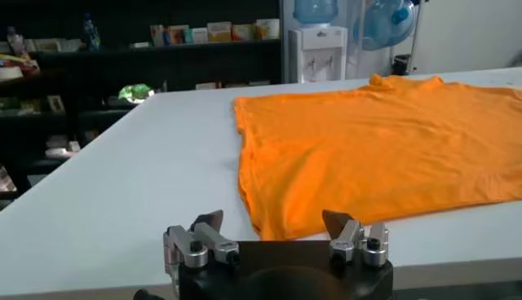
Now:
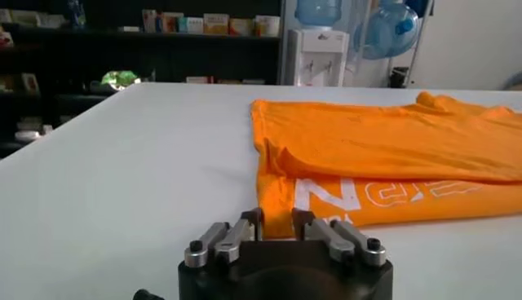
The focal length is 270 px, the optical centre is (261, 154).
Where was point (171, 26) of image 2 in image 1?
[178, 38]
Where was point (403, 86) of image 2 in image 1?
[406, 73]
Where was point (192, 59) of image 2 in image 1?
[200, 67]
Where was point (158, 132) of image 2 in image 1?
[178, 133]
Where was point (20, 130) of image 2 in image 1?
[50, 148]
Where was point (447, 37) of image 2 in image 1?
[447, 21]
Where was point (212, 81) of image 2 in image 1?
[220, 86]
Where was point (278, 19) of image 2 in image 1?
[278, 21]
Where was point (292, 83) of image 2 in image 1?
[296, 81]
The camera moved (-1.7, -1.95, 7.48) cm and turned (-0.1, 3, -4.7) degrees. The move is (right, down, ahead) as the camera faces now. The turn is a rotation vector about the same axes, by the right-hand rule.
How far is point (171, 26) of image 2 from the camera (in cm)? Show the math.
In image 1: (178, 38)
Lens distortion: small
Corrected for the turn = (178, 38) rotated by (0.1, -3, 4.7) degrees = (172, 28)
Shift in y = 28 - 26 = 2 px, too small to triangulate
Depth by eye ≈ 164.8 cm
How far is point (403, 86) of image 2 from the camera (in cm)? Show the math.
In image 1: (406, 73)
Lens distortion: small
Corrected for the turn = (406, 73) rotated by (0.1, -3, 4.7) degrees = (394, 86)
Shift in x = 394 - 403 = -9 px, too small to triangulate
Depth by eye ≈ 168.7 cm
